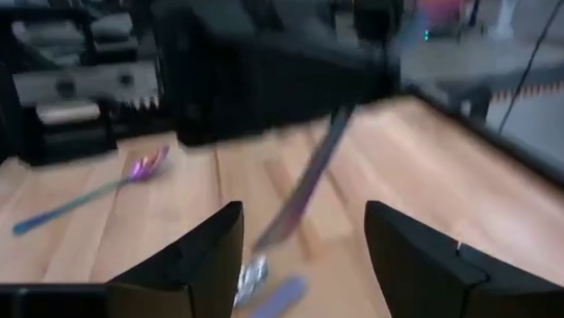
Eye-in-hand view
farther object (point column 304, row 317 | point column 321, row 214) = Point column 321, row 214.
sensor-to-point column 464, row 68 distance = 3.186 meters.
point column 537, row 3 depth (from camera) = 4.619 meters.
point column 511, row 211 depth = 0.381 meters.
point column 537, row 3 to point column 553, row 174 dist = 5.703 meters.
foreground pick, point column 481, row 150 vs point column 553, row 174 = Point column 553, row 174.
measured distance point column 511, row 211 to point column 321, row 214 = 0.214 meters.
